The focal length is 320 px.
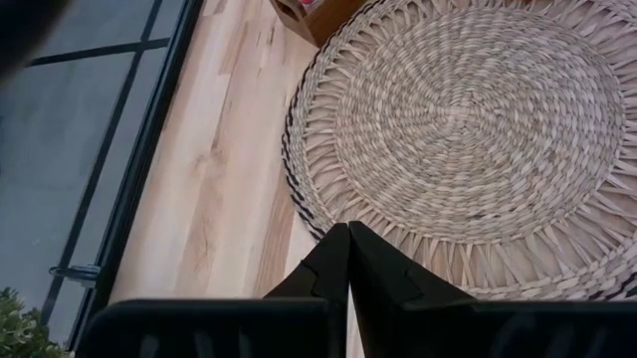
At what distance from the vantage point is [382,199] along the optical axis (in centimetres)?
30.7

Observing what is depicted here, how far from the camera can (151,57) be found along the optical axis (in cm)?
189.8

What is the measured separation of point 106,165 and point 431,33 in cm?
185.3

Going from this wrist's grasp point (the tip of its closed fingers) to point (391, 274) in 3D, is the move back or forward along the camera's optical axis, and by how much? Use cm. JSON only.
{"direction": "back", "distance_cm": 4.0}

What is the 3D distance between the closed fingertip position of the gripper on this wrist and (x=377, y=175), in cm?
21.4

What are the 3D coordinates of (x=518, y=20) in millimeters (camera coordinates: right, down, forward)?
(198, -162, 320)

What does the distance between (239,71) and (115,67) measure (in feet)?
6.638

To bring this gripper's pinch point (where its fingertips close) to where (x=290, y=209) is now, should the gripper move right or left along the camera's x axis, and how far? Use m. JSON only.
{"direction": "left", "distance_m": 0.042}

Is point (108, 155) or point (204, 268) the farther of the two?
point (108, 155)

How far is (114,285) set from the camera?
15.19 inches

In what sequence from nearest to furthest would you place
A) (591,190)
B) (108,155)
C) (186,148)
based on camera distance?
(591,190) → (186,148) → (108,155)

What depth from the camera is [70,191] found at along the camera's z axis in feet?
5.754

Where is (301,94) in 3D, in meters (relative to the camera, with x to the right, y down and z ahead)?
(-0.023, -0.102, 0.379)

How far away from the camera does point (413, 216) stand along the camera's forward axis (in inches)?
11.53

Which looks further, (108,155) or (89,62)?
(89,62)

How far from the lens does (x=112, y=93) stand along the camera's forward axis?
1910 mm

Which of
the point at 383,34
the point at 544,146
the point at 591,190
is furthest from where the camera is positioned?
the point at 383,34

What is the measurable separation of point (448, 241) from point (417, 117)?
125 millimetres

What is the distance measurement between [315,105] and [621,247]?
0.297 metres

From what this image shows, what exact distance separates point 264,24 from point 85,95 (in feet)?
6.899

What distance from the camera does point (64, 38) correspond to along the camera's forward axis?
2310 millimetres

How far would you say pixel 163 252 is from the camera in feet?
1.244

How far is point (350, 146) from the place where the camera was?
0.337m

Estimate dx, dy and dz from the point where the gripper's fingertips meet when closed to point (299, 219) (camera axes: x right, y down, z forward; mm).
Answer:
(-32, 19, 222)

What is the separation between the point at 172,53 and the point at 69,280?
331 millimetres

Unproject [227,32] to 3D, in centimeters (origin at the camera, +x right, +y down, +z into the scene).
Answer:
(-13.7, -22.0, 47.2)

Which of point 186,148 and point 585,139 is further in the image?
point 186,148
